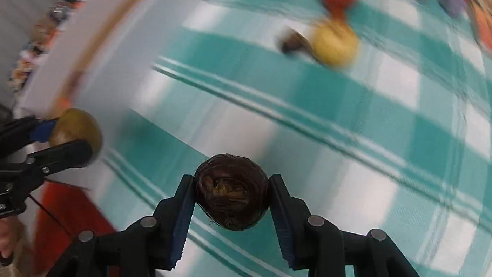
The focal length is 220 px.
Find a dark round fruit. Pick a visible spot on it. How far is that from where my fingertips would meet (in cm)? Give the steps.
Where the fingertips would meet: at (232, 184), depth ≈ 12.9 cm
Dark round fruit: at (231, 196), depth ≈ 10.7 cm
Ahead = object depth − fingertip depth = 10.7 − 12.9 = -2.2 cm
Right of the fingertips ≈ 0.0 cm
Down from the fingertips ≈ 0.0 cm
Distance = √(ahead² + right² + down²) = √((-2.2)² + 0.0² + 0.0²) = 2.2 cm
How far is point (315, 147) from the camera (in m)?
0.235
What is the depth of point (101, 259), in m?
0.060
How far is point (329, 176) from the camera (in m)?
0.218
